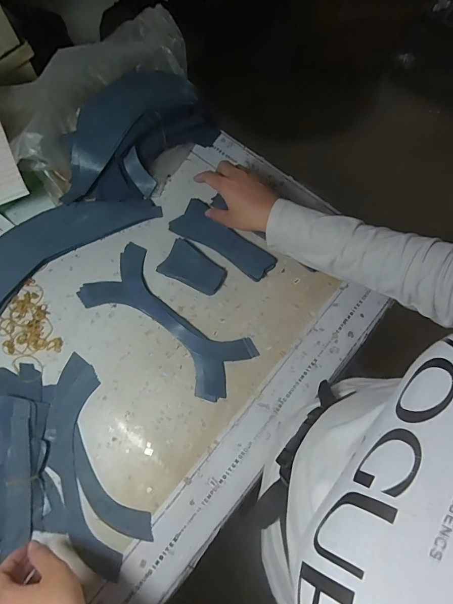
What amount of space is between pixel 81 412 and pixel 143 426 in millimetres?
83

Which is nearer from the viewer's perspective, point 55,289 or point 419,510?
point 419,510

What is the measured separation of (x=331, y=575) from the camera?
178mm

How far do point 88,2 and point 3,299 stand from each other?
3.169 ft

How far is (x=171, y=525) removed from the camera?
43.3 centimetres

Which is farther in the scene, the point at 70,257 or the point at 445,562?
the point at 70,257

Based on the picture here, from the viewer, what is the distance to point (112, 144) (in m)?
0.552

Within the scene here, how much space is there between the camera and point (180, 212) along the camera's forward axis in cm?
57.5

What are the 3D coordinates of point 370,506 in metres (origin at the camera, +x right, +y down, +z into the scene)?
(0.075, 0.106, 0.189)

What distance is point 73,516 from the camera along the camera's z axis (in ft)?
1.431

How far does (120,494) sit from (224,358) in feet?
0.686

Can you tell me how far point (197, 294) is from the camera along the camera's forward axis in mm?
533

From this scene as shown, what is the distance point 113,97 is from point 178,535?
23.96 inches

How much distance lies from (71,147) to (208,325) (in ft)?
1.065

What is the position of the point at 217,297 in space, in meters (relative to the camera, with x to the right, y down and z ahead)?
(-0.013, -0.007, 0.534)

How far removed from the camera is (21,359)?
19.48 inches

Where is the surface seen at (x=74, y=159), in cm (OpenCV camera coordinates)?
(-22.3, -20.8, 53.2)

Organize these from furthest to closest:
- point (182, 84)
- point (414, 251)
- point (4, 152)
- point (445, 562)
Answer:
1. point (182, 84)
2. point (4, 152)
3. point (414, 251)
4. point (445, 562)

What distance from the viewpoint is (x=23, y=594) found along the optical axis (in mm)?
318

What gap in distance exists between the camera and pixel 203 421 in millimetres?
473

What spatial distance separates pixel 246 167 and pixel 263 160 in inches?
1.15

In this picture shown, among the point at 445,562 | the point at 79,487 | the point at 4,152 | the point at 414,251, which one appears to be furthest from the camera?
the point at 4,152

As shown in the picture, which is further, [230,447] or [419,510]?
[230,447]
